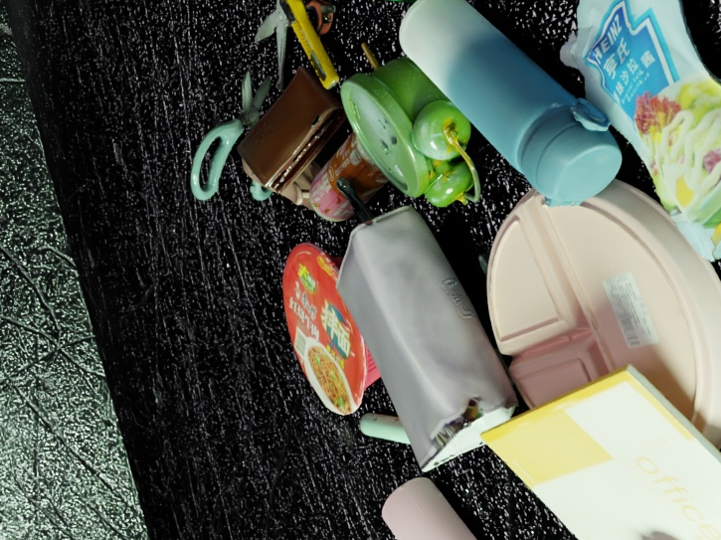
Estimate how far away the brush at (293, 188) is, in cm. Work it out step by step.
Opposite edges: (241, 160), (317, 174)
Actual size parallel to the image plane ≈ 8.7 cm
Size in the image = √((317 − 241)² + (174 − 160)²) = 77 px
Focal length ≈ 910 px
Depth = focal length × actual size ÷ size in the image = 910 × 8.7 ÷ 77 = 102.8 cm
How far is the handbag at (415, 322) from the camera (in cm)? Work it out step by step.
Opposite edges: (370, 221), (477, 447)
Actual size parallel to the image plane ≈ 22.2 cm
Size in the image = √((477 − 370)² + (447 − 221)²) = 250 px
Depth = focal length × actual size ÷ size in the image = 910 × 22.2 ÷ 250 = 80.8 cm
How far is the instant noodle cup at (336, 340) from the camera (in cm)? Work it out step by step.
Opposite edges: (296, 246), (354, 413)
Actual size parallel to the image plane ≈ 19.5 cm
Size in the image = √((354 − 296)² + (413 − 246)²) = 177 px
Depth = focal length × actual size ÷ size in the image = 910 × 19.5 ÷ 177 = 100.3 cm
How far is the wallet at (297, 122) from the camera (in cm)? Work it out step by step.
Opposite edges: (323, 87), (251, 179)
Actual size parallel to the image plane ≈ 12.8 cm
Size in the image = √((323 − 251)² + (179 − 87)²) = 117 px
Depth = focal length × actual size ÷ size in the image = 910 × 12.8 ÷ 117 = 99.6 cm
